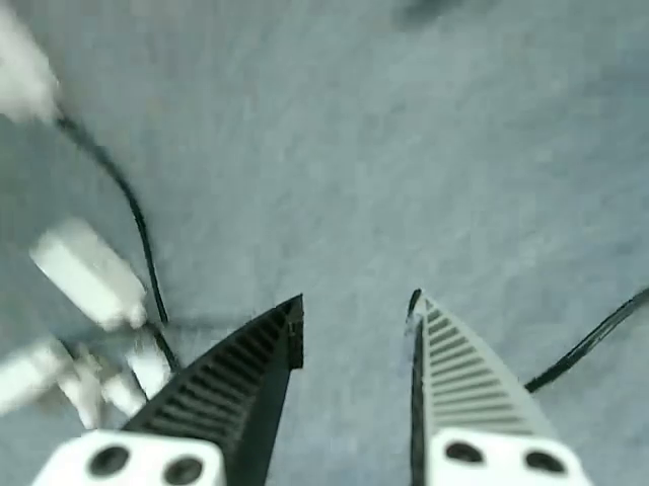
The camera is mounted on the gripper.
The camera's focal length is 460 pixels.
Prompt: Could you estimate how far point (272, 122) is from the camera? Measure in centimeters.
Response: 21.5

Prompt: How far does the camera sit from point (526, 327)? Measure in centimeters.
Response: 22.8

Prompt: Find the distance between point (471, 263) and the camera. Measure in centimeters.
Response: 22.3

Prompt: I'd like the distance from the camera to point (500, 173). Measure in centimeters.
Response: 20.8

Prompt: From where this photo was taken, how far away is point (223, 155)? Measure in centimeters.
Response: 22.3

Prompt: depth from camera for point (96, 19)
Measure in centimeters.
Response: 21.0

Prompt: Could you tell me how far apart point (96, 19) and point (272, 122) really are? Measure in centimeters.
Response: 9.2

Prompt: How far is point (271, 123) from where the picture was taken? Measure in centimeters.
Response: 21.5

